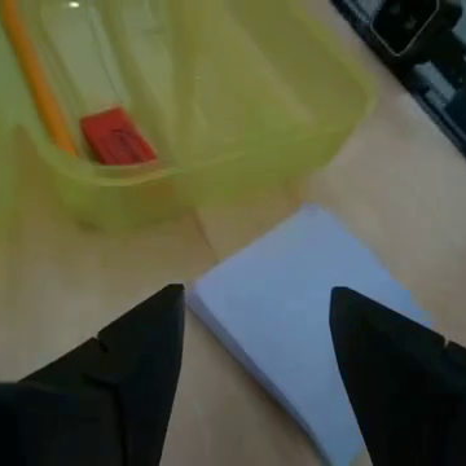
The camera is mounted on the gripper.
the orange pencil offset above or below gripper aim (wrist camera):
Up 0.06 m.
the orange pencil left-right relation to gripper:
Left.
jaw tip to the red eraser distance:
0.11 m.
